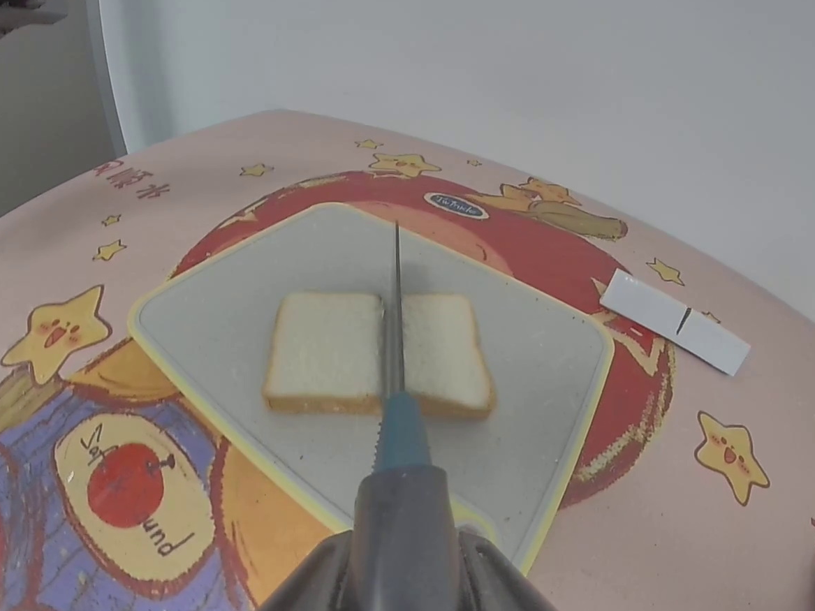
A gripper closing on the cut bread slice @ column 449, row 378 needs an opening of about 0.040 m.
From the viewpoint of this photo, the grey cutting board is 0.192 m away.
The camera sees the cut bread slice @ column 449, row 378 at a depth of 0.172 m.
